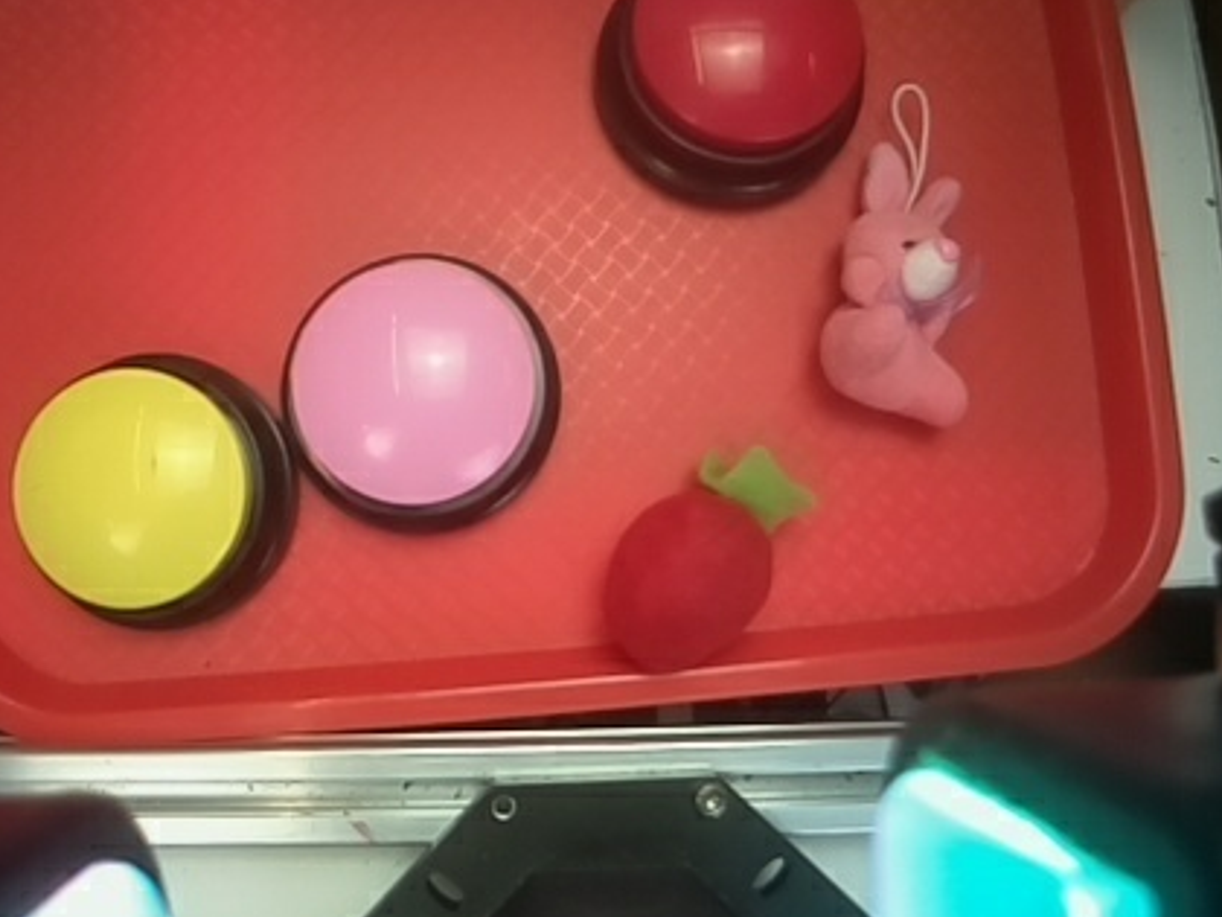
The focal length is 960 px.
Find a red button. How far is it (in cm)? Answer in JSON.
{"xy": [737, 56], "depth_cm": 29.1}
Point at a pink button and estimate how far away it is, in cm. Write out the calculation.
Location: (420, 385)
Endpoints: (286, 391), (554, 391)
Apparent span = 554 − 286 = 268 px
Real span ≈ 8.4 cm
Depth = focal length × real span / apparent span = 960 × 8.4 / 268 = 30.1 cm
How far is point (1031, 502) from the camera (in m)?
0.321
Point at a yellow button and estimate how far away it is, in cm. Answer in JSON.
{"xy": [132, 487], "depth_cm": 29.0}
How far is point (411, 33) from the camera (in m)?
0.335
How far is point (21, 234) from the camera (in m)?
0.331
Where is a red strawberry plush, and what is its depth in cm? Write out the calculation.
Location: (688, 574)
Endpoints: (620, 646), (787, 480)
Apparent span = √((787 − 620)² + (646 − 480)²) = 235 px
Real span ≈ 7.3 cm
Depth = focal length × real span / apparent span = 960 × 7.3 / 235 = 29.8 cm
